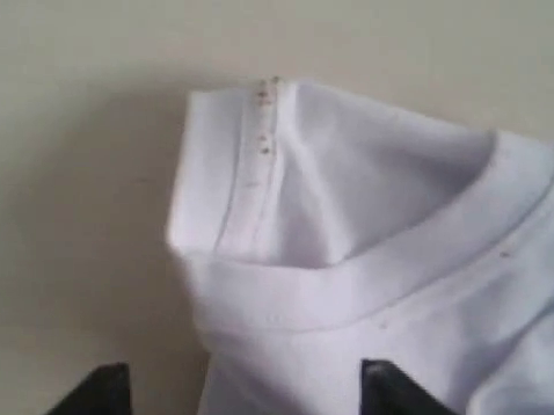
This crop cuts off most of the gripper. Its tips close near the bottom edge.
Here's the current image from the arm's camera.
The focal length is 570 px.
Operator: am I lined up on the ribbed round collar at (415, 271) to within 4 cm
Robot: no
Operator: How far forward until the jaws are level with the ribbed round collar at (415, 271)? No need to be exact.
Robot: about 0.08 m
